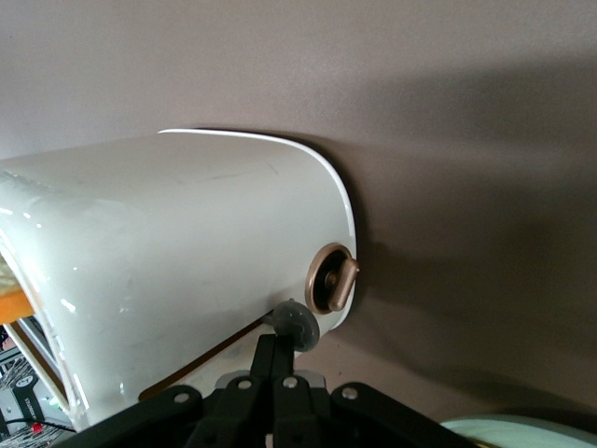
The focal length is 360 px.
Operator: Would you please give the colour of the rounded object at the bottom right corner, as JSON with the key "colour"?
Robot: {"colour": "pale green"}
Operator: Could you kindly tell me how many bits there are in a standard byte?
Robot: Eight bits
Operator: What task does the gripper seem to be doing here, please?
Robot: Operating a household appliance
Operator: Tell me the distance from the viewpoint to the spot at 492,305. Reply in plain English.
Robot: The spot at 492,305 has a depth from the camera of 18.5 cm.
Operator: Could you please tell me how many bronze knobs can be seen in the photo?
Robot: There is one bronze knob.
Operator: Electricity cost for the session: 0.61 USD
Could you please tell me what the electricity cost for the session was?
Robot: 0.61 USD
